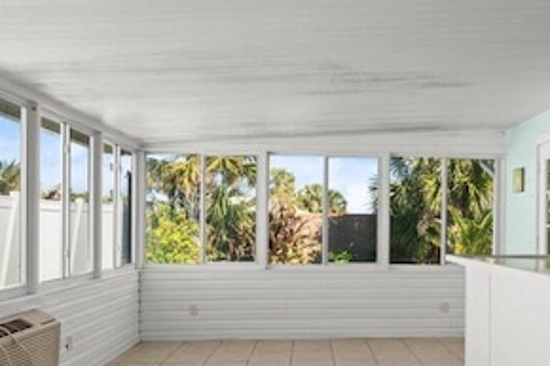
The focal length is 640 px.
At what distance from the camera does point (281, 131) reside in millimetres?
7331

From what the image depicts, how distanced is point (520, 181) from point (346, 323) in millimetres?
2663

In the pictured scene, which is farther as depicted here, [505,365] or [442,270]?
[442,270]

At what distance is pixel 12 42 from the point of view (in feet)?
12.7

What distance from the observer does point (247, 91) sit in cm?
511

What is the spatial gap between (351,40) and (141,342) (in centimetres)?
525

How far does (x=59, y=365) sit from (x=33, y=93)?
2.21m

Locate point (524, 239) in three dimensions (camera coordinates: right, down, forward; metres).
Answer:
(2.75, 0.63, 6.86)

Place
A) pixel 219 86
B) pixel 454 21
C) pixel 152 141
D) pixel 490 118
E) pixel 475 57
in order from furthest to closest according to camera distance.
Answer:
pixel 152 141 > pixel 490 118 > pixel 219 86 > pixel 475 57 > pixel 454 21

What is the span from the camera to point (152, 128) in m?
6.89

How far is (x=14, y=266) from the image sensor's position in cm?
505

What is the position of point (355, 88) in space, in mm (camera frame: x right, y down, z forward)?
(638, -739, 5001)

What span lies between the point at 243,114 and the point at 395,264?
304cm

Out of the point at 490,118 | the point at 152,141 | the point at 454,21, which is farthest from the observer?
the point at 152,141

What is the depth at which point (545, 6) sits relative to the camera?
315 centimetres

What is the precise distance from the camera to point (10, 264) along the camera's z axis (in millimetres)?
4995

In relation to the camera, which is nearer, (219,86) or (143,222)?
(219,86)

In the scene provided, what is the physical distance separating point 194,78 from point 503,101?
284 centimetres

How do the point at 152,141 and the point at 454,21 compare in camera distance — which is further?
the point at 152,141

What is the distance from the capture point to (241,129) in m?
7.14

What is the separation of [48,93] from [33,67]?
872mm

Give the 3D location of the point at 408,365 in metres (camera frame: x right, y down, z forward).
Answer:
(1.33, 1.80, 6.22)

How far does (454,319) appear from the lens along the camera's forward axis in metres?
7.69
